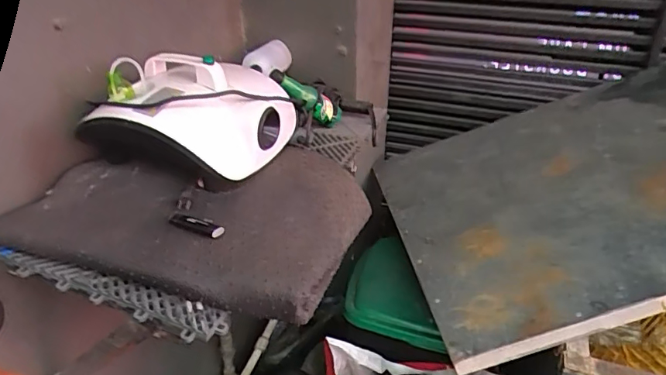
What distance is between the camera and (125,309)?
0.646m

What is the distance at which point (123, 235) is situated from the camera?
0.685 m

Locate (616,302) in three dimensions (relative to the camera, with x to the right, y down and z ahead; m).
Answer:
(0.414, 0.168, 0.722)

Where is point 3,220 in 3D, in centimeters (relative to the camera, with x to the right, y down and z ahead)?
(-50.1, 5.0, 75.0)

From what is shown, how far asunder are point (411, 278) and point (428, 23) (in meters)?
1.024

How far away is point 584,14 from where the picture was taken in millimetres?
1621

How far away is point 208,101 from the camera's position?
792mm

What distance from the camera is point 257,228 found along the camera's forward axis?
70.6 cm

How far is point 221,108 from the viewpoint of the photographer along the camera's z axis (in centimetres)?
80.2

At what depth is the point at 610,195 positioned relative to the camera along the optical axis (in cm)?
99.3

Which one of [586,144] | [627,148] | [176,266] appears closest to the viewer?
[176,266]

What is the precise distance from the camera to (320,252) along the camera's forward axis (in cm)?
68.9

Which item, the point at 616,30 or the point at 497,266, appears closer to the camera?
the point at 497,266

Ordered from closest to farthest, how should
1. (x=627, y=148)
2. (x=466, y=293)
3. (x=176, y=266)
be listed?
(x=176, y=266), (x=466, y=293), (x=627, y=148)

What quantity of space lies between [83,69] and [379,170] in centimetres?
90.3

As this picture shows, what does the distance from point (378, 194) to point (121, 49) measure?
36.89 inches

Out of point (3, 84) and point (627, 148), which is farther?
point (627, 148)

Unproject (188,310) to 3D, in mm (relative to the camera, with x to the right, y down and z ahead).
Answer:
(-189, 161, 645)

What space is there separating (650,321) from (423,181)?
62.3 centimetres

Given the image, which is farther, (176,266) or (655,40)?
(655,40)

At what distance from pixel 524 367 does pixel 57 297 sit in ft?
3.303

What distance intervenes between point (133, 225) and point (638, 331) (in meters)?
1.017

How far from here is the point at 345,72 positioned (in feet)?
4.114
